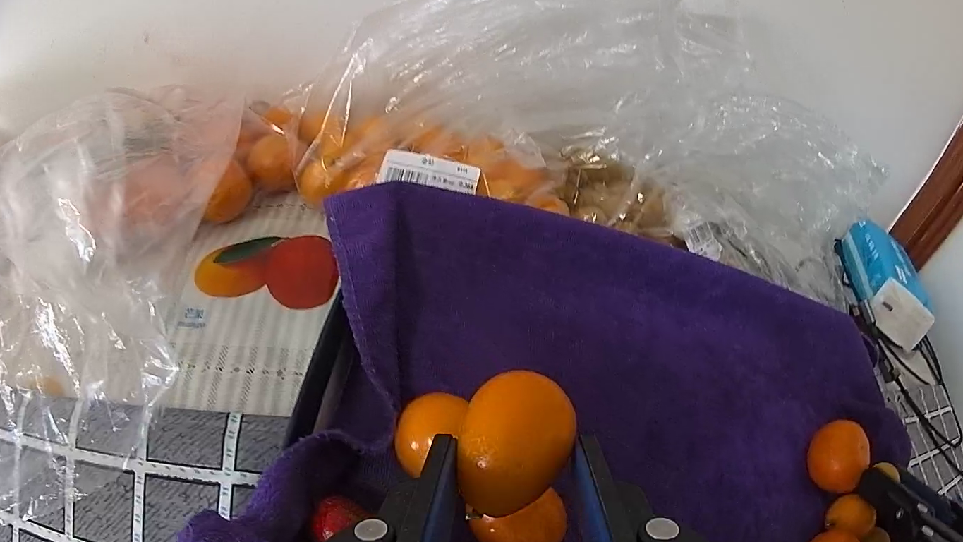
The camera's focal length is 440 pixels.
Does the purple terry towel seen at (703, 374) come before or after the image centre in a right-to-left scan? Before.
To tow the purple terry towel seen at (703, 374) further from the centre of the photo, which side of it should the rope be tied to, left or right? Right.
